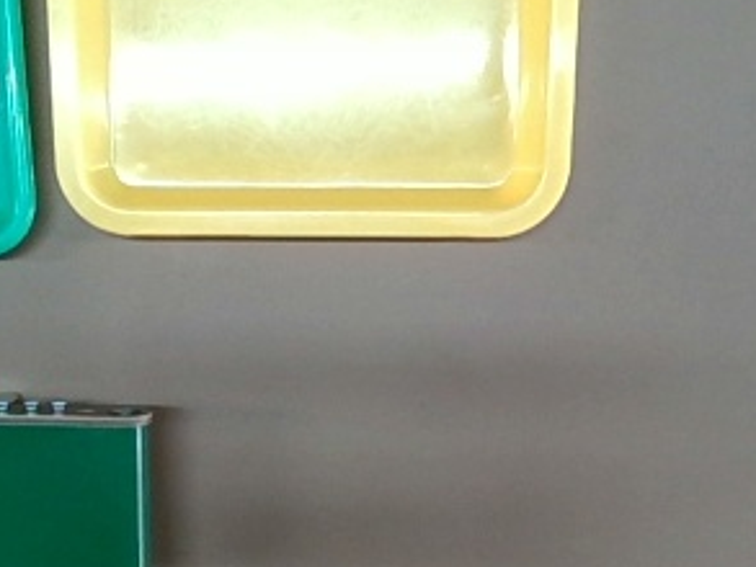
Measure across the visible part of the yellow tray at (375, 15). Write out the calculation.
Real span ≈ 26.3 cm
Endpoints: (50, 15), (576, 15)
Span in pixels = 576 - 50 = 526 px
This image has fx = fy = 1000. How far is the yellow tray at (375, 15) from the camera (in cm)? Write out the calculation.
Distance = focal length * real span / span in pixels = 1000 * 26.3 / 526 = 50.0 cm
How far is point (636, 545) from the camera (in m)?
0.584
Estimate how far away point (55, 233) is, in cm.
54.5
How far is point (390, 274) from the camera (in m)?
0.550
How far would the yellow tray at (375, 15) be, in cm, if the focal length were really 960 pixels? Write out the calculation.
Distance = focal length * real span / span in pixels = 960 * 26.3 / 526 = 48.0 cm
